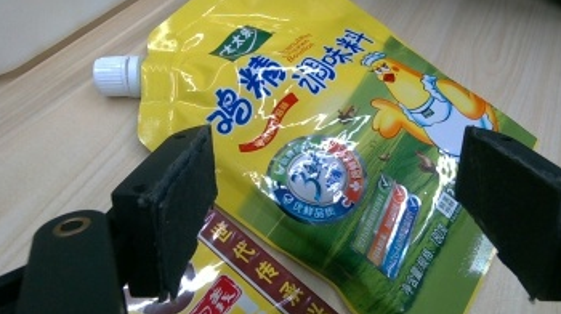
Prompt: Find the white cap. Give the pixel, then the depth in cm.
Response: x=114, y=76, 16.7cm

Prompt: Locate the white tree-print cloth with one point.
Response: no white tree-print cloth in this image

